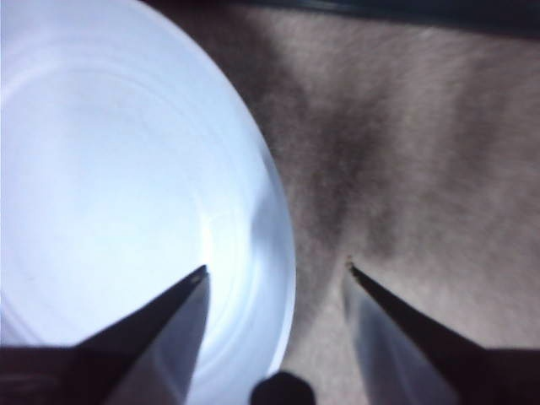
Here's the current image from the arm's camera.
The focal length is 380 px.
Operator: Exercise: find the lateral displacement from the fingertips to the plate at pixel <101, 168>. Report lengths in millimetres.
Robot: Best guess: 77 mm to the left.
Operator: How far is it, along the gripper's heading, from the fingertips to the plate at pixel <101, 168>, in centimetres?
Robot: Around 5.7 cm forward.
